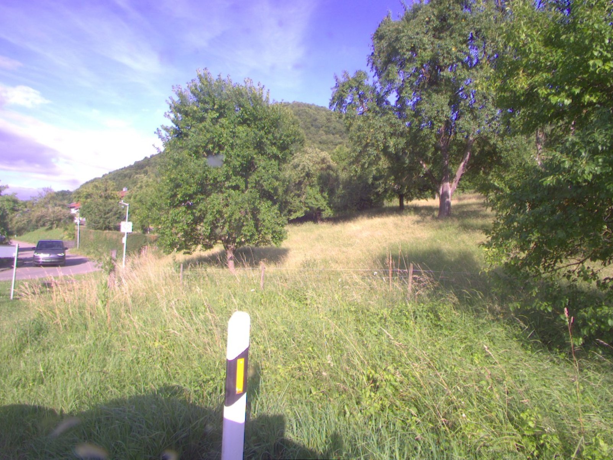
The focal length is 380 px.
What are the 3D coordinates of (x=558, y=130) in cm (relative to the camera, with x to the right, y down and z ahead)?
(358, -136, 536)

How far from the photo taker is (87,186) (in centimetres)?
6438

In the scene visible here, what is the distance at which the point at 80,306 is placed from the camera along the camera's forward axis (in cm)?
665

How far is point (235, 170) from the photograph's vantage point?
1349 cm

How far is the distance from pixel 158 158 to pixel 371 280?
335 inches

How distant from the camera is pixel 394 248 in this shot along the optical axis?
17726 millimetres

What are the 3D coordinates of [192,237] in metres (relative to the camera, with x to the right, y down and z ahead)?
(-4.65, 0.28, 15.37)

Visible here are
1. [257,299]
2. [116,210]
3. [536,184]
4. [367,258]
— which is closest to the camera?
[536,184]

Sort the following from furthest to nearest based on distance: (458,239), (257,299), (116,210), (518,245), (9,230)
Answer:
(116,210)
(9,230)
(458,239)
(257,299)
(518,245)

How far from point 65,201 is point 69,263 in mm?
54666

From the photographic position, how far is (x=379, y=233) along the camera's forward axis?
24133 millimetres

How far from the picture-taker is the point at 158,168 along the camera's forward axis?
45.8 ft

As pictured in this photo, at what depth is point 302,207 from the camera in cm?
3780

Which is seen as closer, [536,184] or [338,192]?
[536,184]

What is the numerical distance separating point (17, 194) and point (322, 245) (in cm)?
2096

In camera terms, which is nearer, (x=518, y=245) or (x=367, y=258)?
(x=518, y=245)

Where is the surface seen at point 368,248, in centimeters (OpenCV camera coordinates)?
(322, 90, 1947)

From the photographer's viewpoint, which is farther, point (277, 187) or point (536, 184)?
point (277, 187)

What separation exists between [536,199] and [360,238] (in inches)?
786

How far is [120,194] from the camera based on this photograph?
6618 cm

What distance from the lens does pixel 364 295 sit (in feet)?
25.1

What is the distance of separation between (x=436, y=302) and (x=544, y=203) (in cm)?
226

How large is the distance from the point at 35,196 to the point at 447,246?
264 feet
